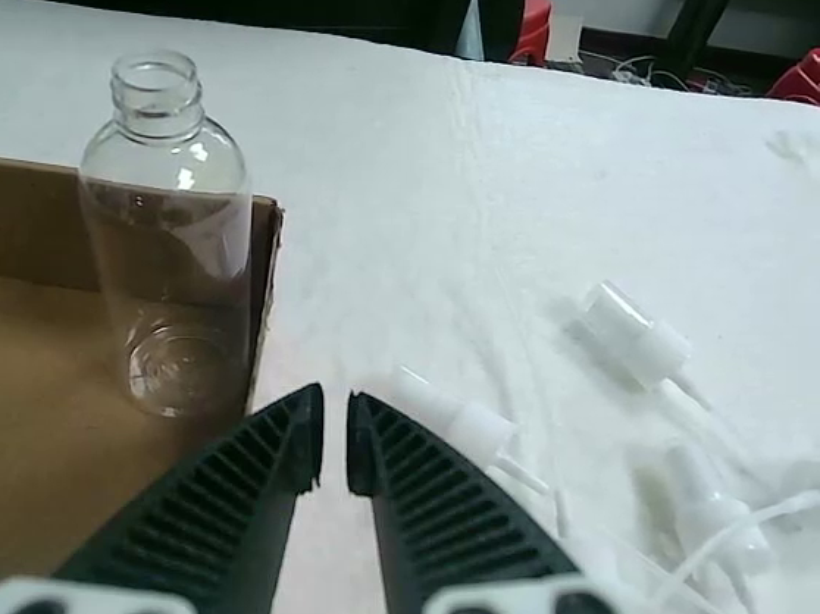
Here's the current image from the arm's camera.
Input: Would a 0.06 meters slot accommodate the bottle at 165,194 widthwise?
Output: yes
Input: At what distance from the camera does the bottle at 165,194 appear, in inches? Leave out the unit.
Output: 6
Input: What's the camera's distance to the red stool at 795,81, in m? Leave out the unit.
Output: 1.27
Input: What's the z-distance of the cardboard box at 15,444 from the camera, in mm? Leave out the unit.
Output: 196
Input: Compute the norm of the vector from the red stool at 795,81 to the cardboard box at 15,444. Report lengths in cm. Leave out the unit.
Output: 150
